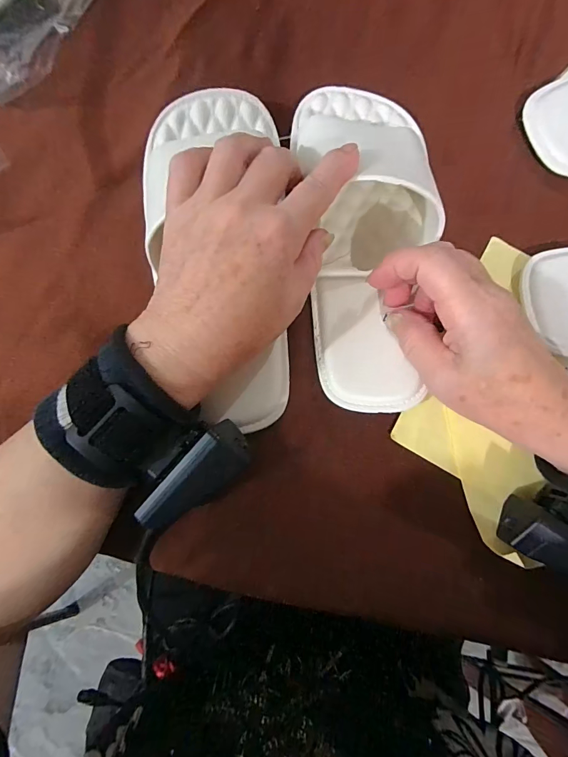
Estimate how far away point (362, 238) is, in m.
0.21
